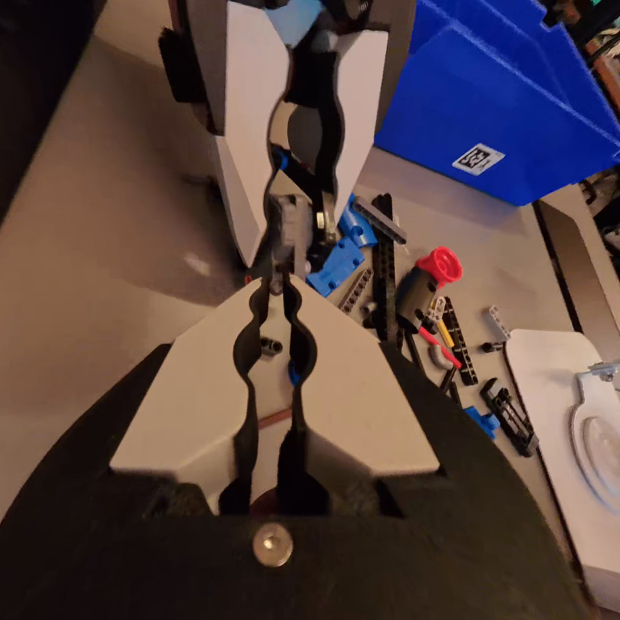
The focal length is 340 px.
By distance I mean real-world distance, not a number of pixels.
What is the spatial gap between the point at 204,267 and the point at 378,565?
0.167m

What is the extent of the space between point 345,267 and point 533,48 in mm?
451

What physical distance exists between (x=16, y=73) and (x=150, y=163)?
69 mm

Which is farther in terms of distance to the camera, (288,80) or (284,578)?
(288,80)

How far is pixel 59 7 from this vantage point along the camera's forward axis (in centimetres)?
17.7

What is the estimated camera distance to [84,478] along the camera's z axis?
0.188 feet

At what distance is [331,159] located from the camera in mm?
164

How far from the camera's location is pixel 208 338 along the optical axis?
0.093 meters

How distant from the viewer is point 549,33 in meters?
0.444

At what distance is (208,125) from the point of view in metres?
0.132

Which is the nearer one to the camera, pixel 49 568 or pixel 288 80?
pixel 49 568

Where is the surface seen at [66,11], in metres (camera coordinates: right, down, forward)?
(-0.141, -0.172, 0.180)

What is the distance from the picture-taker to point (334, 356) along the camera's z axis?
9.1 centimetres

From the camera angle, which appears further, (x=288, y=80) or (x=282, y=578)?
(x=288, y=80)

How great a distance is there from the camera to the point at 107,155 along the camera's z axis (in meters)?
0.179

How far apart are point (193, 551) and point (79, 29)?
273 millimetres

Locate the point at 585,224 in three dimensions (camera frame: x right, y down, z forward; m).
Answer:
(0.405, -0.128, 0.550)

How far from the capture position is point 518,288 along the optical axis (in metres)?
0.368

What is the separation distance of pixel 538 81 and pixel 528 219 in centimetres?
17.3

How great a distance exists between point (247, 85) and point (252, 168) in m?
0.029

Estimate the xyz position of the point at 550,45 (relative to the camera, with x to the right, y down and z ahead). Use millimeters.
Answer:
(288, -323, 445)
